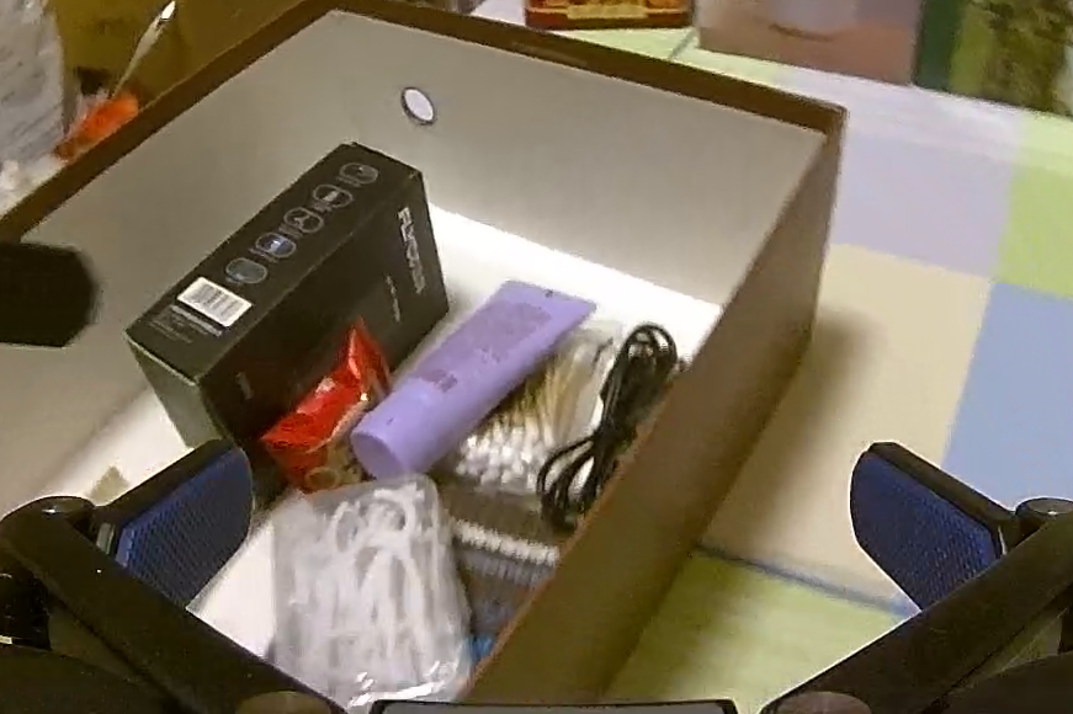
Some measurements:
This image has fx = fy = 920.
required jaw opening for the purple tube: 0.03 meters.
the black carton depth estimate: 0.29 meters.
